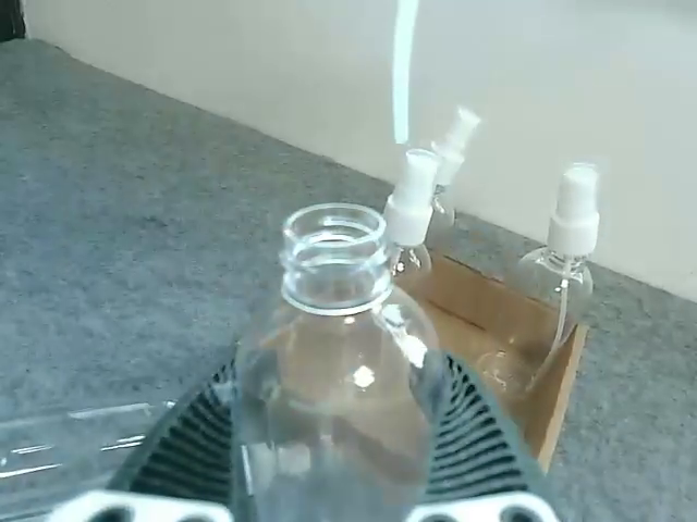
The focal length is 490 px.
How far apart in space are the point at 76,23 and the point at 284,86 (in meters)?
0.291

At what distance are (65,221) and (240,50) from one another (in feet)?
0.837

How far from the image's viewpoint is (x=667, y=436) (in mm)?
300

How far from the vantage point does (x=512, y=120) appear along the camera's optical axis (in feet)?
1.393

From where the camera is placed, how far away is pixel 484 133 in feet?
1.443

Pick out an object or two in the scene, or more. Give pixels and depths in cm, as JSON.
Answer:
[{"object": "uncapped bottle", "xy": [333, 325], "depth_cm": 9.8}]

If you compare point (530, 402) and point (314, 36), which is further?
point (314, 36)

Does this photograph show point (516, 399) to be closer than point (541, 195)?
Yes

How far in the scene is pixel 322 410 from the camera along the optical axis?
9.9cm

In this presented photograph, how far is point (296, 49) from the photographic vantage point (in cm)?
47.9

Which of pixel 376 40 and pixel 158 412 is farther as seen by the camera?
pixel 376 40

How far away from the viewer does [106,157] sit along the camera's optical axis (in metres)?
0.439

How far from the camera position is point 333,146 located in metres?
0.510

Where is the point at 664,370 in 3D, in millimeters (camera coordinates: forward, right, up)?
(347, 215, -77)

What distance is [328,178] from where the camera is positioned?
0.479 m

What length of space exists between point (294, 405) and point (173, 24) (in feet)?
1.781

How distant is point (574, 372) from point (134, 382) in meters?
0.239

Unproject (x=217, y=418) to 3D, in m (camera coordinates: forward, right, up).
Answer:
(0.095, -0.028, -0.030)
